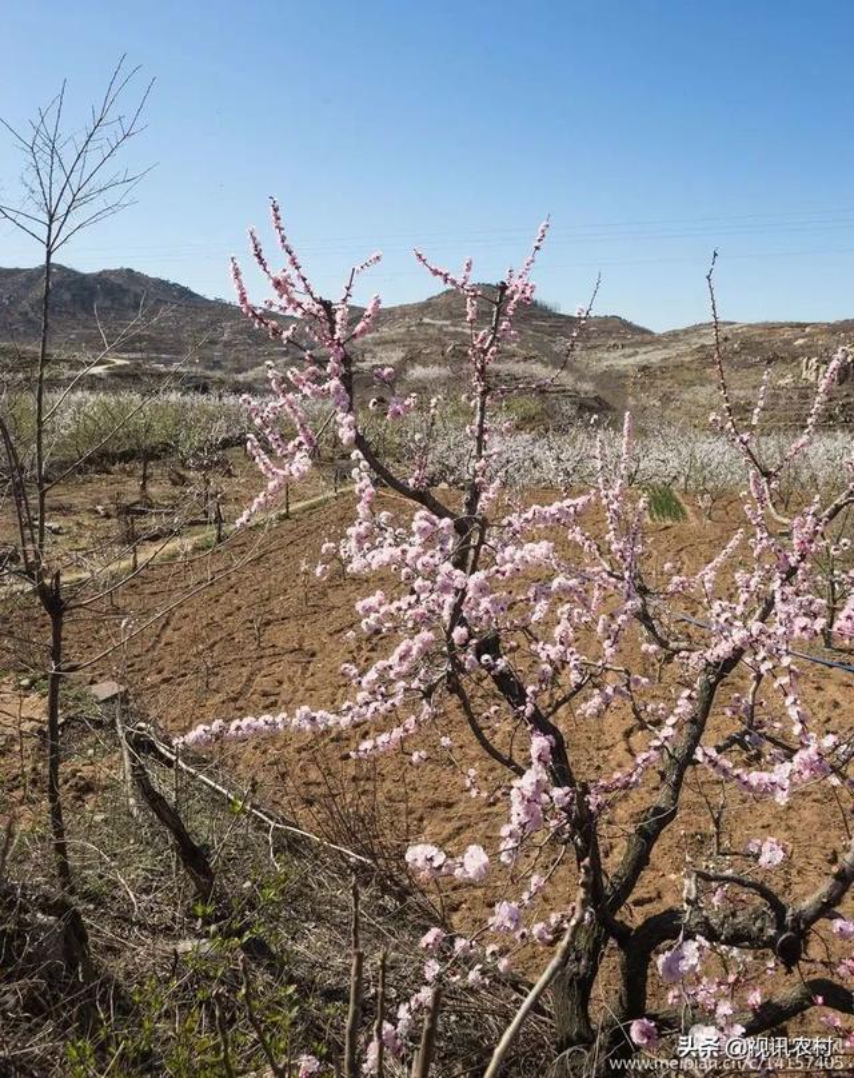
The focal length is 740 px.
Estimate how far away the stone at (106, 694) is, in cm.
586.7
